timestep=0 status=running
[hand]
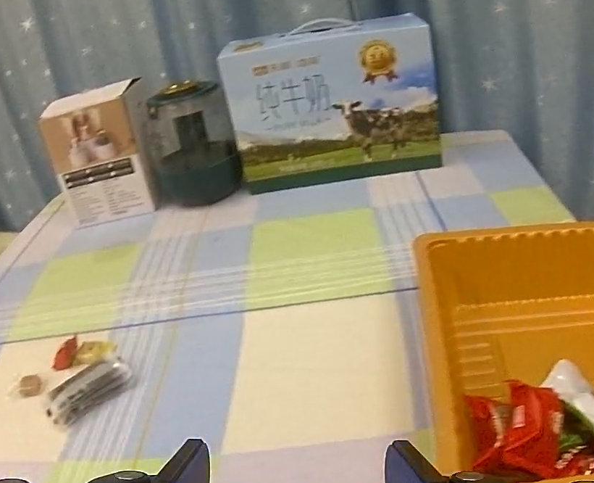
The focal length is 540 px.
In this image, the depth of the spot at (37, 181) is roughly 134.6 cm.
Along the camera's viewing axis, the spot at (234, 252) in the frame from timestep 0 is 63.4 cm out.
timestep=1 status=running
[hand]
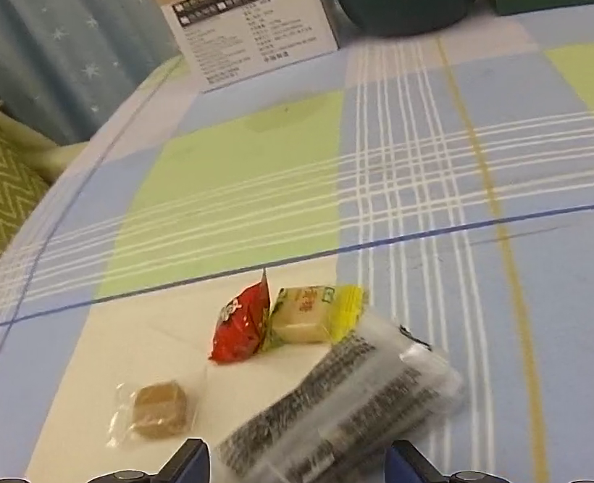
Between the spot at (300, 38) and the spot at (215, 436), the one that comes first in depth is the spot at (215, 436).
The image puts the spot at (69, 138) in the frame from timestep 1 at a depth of 126.7 cm.
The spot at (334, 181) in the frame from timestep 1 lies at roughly 29.8 cm from the camera.
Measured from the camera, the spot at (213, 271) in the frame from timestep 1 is 27.7 cm away.
